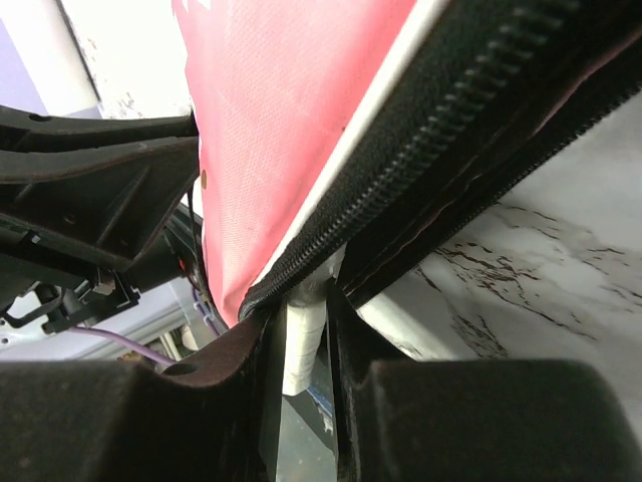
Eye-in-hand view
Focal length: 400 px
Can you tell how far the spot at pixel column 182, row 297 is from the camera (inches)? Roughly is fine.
around 28 in

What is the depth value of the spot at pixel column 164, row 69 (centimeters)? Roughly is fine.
around 26 cm

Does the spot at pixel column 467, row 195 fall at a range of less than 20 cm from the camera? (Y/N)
Y

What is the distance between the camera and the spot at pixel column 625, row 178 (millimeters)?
around 68 mm

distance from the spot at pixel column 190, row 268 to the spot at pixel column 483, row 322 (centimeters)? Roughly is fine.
around 40 cm

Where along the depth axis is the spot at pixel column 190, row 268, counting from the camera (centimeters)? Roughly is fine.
around 46 cm

